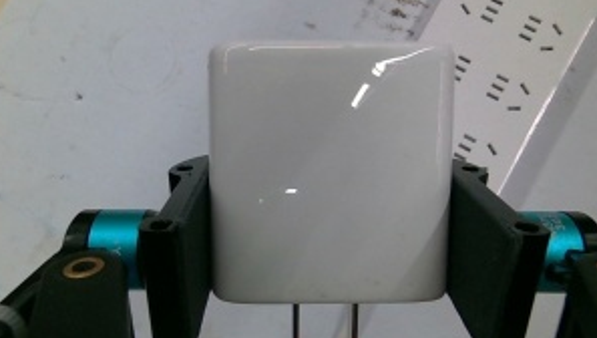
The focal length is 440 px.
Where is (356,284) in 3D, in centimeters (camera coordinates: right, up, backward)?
(1.2, -2.5, -9.3)

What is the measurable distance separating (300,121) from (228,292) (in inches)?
1.56

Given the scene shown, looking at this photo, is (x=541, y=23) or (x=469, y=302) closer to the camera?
(x=469, y=302)

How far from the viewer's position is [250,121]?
3.56 inches

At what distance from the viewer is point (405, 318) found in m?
0.280

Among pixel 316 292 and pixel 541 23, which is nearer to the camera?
pixel 316 292

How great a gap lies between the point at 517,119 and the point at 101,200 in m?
0.276

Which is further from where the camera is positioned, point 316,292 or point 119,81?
point 119,81

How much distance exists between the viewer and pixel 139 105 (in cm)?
30.9

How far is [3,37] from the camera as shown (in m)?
0.323

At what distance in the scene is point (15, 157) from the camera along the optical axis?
12.14 inches

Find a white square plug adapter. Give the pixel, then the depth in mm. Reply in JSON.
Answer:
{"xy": [326, 172], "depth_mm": 91}

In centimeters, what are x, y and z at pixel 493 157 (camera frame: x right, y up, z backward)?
(11.6, 0.6, -26.3)

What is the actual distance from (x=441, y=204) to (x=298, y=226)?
0.101ft

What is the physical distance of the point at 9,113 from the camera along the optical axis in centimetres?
31.4

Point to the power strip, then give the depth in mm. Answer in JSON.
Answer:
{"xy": [521, 35], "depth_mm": 272}

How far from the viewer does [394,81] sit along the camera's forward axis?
0.090m

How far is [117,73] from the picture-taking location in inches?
12.35
